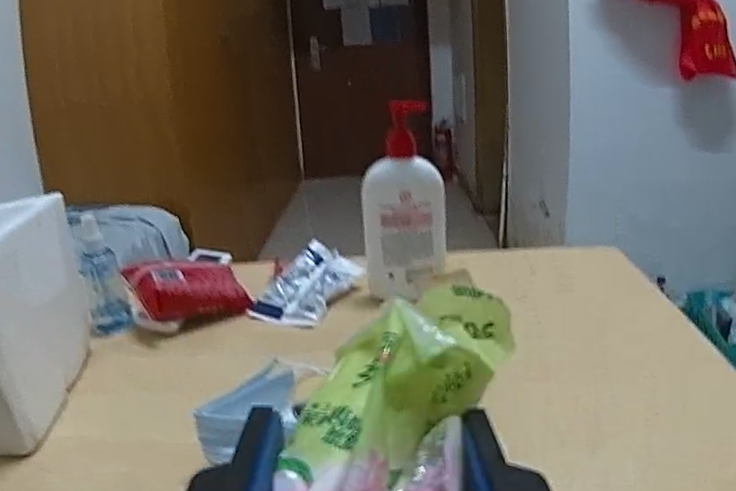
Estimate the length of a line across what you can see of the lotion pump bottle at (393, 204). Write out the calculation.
Physical size ≈ 8.3 cm
Edges: (360, 206), (445, 201)
Apparent size = √((445 - 360)² + (206 - 201)²) = 85 px
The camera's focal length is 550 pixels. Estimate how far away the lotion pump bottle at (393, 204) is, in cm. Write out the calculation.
Distance = focal length × physical size / apparent size = 550 × 8.3 / 85 = 53.7 cm
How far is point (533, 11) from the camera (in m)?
1.79
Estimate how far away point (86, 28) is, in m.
1.56
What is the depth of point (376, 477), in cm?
9.7
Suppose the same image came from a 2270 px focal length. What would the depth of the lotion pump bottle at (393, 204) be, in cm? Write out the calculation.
Distance = focal length × physical size / apparent size = 2270 × 8.3 / 85 = 221.7 cm
